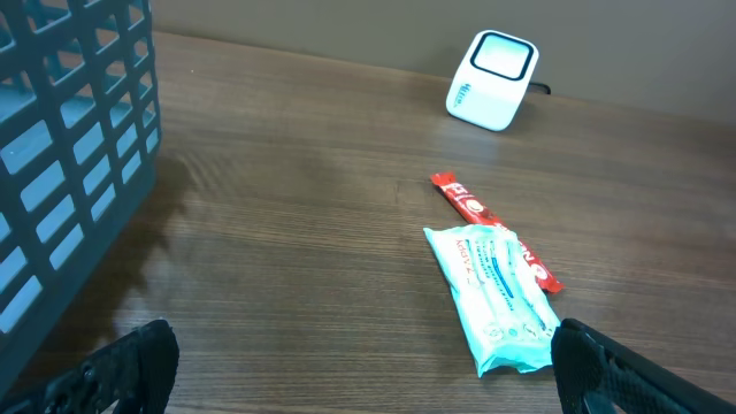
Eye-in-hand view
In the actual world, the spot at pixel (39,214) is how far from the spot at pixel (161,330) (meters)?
0.142 meters
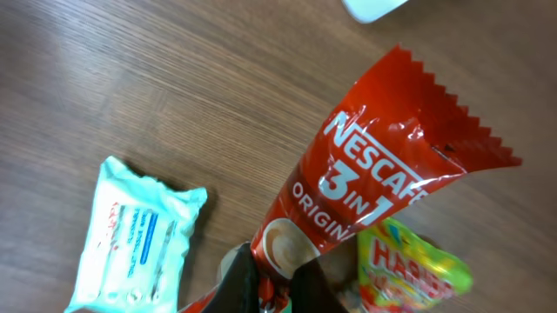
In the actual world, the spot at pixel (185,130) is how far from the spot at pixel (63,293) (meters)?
0.173 meters
